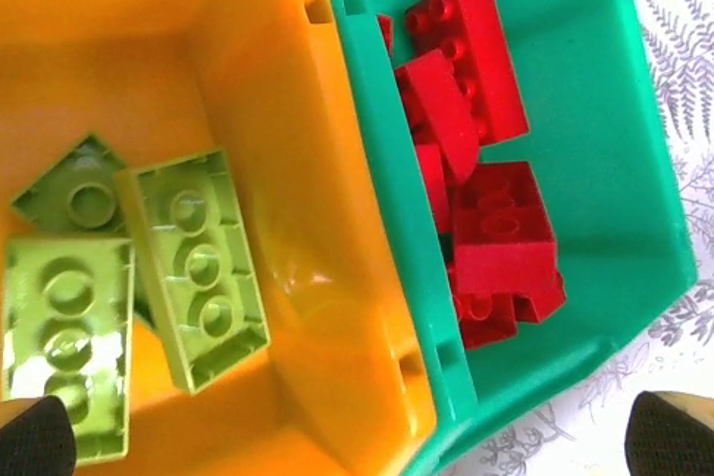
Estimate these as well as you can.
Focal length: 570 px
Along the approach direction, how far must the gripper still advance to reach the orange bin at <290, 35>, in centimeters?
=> 7.7
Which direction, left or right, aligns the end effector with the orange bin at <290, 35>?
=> left
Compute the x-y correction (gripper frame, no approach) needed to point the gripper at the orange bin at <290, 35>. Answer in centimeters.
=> left: 1.4; up: 4.9
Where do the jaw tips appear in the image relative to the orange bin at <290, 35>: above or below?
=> below
